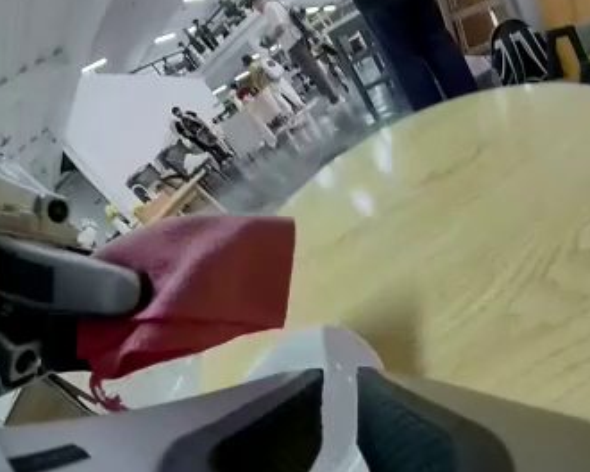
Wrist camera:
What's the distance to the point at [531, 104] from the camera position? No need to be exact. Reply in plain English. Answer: I'd estimate 0.24 m.
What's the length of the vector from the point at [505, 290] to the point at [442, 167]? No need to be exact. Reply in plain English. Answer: Straight line: 0.18 m.
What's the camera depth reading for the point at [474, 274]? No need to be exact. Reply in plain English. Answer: 0.17 m or so.
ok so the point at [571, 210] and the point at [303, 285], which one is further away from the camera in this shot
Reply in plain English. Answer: The point at [303, 285], it's more distant.
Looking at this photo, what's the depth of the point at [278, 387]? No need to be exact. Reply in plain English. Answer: That's 0.10 m.
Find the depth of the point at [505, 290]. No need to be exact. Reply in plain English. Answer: The point at [505, 290] sits about 0.15 m away.
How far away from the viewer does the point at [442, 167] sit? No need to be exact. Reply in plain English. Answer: I'd say 0.28 m.
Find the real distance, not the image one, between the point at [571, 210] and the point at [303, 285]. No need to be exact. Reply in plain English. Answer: That's roughly 0.27 m.
